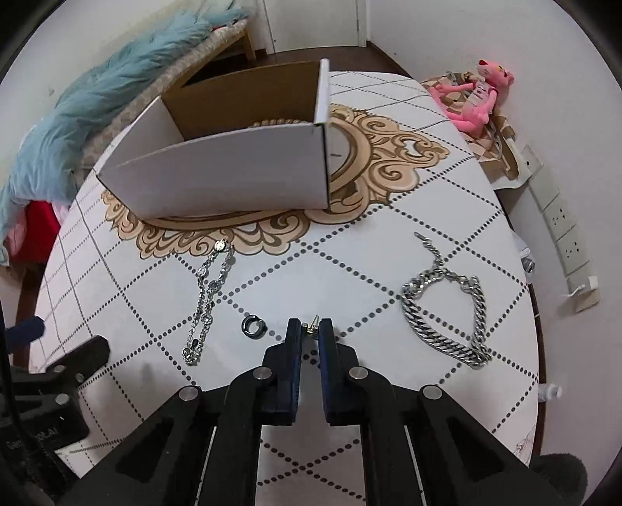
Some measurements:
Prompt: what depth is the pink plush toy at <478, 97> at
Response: The depth is 42.6 centimetres.

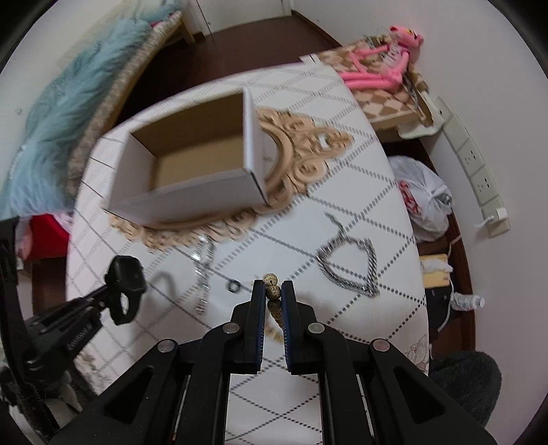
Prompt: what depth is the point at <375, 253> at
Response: The depth is 19.4 centimetres.

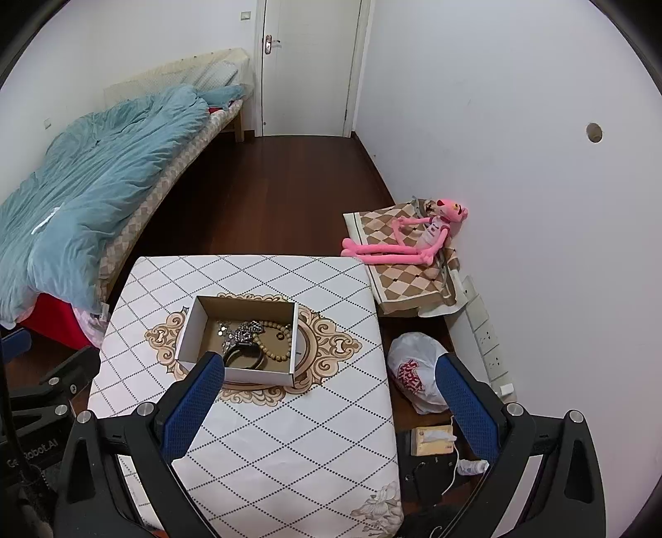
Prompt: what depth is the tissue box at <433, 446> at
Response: The depth is 61.5 centimetres.

